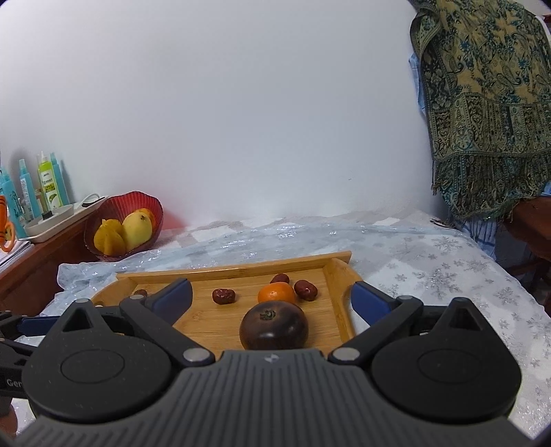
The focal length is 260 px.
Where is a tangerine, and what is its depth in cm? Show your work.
Position in the image: (274, 291)
Opposite edges: (259, 291), (295, 292)
Apparent size = sqrt((295 - 259)^2 + (292 - 291)^2) = 36 px
Physical size: about 4.0 cm
Depth = focal length * physical size / apparent size = 260 * 4.0 / 36 = 28.9 cm
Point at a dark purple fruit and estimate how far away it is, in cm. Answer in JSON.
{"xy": [274, 325], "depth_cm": 21.2}
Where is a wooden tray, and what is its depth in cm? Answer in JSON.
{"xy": [211, 323], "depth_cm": 28.4}
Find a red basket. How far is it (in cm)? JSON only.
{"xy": [117, 207], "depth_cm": 62.1}
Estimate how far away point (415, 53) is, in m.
0.469
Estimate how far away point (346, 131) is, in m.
0.587
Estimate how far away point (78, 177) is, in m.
0.680
